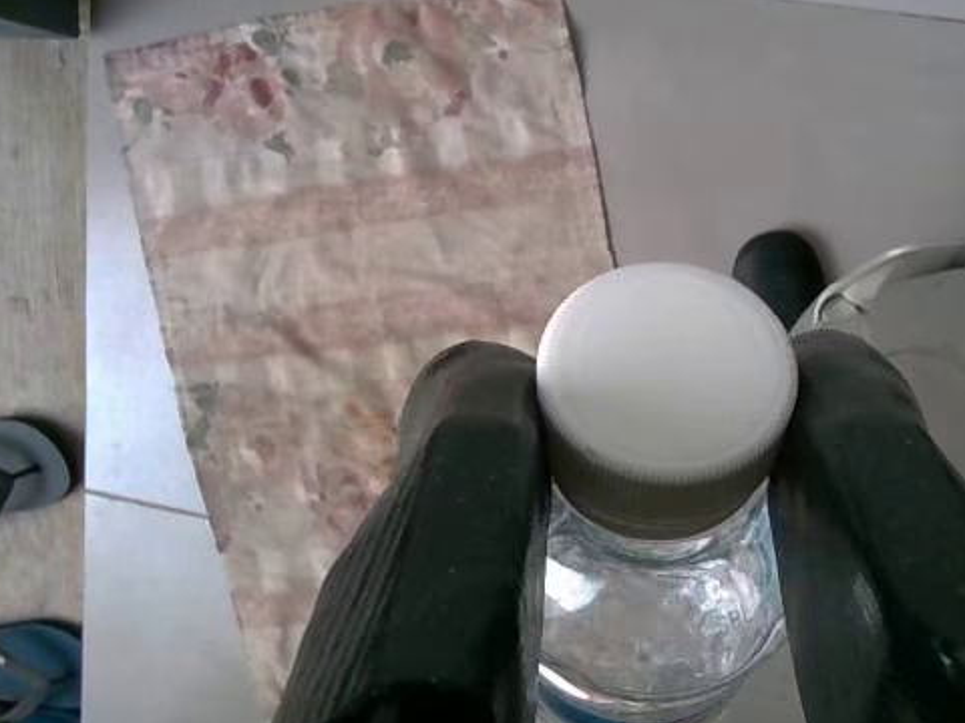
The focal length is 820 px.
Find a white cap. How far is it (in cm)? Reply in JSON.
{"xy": [666, 362], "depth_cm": 8.3}
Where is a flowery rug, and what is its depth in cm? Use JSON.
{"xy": [366, 195], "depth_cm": 67.7}
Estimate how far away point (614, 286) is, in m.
0.089
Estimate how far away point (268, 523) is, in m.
0.748
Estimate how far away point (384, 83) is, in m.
0.656
